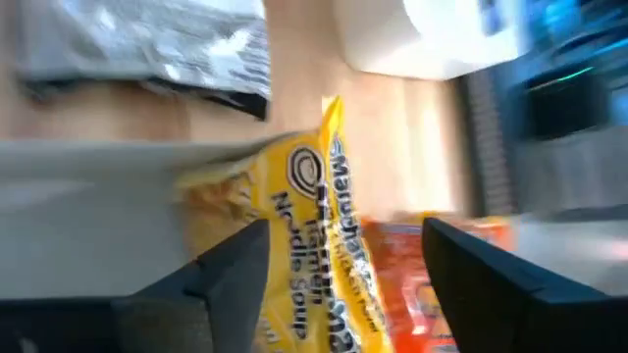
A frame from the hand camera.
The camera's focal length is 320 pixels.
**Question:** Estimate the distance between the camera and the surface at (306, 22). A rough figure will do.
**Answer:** About 269 millimeters.

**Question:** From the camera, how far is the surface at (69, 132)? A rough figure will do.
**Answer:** Roughly 169 millimeters from the viewpoint.

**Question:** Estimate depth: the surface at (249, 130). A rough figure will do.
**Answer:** The surface at (249, 130) sits about 227 millimeters away.

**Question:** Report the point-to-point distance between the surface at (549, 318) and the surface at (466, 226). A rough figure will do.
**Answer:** That's roughly 234 millimeters.

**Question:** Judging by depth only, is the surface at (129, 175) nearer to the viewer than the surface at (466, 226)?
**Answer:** yes

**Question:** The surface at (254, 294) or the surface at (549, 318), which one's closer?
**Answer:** the surface at (549, 318)

